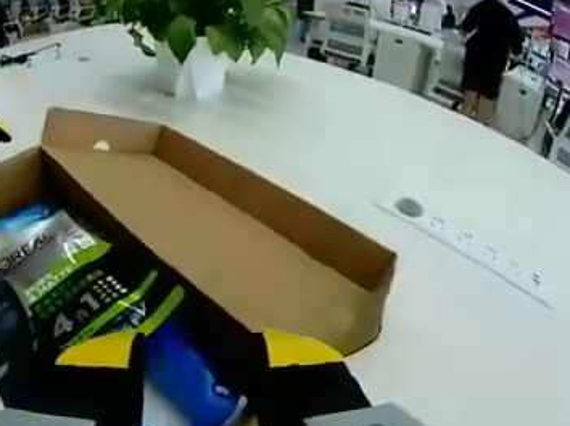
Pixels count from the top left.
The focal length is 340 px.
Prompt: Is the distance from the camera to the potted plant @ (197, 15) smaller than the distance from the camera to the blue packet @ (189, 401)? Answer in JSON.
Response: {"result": false}

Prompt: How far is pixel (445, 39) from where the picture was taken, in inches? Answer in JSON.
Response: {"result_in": 98.0}

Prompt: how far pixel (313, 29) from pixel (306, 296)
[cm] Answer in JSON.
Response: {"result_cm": 378.1}

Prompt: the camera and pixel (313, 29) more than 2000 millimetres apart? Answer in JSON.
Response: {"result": true}

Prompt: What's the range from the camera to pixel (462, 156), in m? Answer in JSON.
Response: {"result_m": 0.598}

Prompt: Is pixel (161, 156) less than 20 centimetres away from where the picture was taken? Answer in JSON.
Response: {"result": false}

